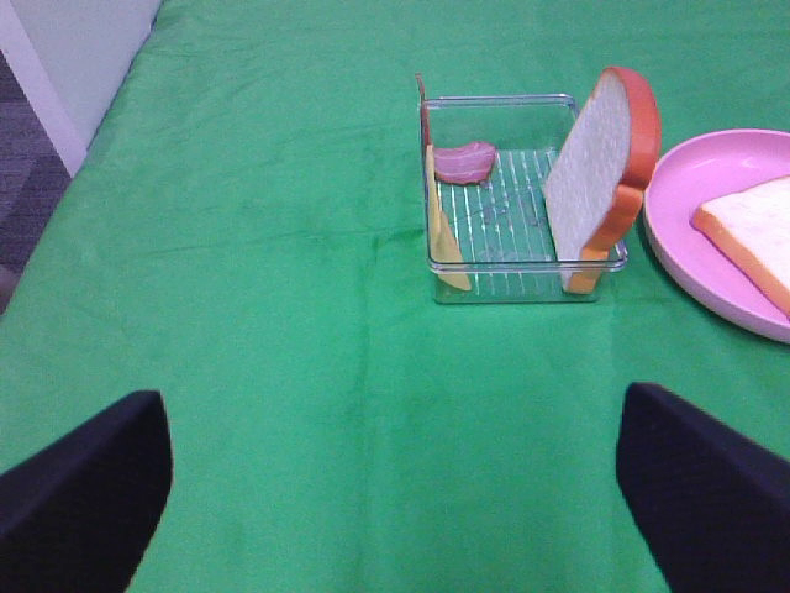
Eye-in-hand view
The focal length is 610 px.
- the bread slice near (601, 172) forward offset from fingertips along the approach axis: 0.29 m
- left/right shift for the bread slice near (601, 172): right 0.14 m
